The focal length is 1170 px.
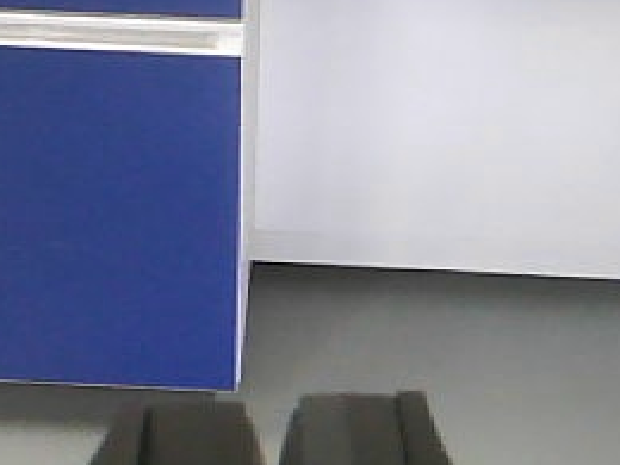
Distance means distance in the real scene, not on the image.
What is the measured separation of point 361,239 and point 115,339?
43.8 centimetres

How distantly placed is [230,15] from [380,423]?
1.020 m

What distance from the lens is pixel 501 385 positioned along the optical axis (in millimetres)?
1425

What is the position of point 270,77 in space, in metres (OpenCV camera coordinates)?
(-0.049, -0.197, 1.489)

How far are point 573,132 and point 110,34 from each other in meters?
0.668

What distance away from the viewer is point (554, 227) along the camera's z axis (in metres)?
1.602

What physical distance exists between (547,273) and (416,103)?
1.047 ft

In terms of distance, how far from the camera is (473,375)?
56.46 inches

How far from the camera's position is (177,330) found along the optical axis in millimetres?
1304

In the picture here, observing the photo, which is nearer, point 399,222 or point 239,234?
point 239,234

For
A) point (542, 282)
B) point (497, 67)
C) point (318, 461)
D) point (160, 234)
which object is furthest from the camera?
point (542, 282)

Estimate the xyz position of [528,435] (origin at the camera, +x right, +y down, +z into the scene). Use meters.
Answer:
(0.247, 0.229, 1.356)

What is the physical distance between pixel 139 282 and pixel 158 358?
0.106 metres

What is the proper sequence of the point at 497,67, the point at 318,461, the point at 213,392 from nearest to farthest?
the point at 318,461, the point at 213,392, the point at 497,67

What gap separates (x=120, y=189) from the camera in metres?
1.206

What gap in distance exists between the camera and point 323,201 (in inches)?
62.74

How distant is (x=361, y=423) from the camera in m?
0.108

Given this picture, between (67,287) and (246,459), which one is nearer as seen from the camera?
(246,459)

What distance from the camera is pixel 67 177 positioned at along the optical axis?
1.200m

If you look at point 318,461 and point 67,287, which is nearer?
point 318,461

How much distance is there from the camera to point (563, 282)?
159.9 centimetres

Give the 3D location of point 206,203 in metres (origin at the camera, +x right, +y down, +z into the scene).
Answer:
(-0.107, -0.030, 1.214)

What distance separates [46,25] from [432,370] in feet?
2.081
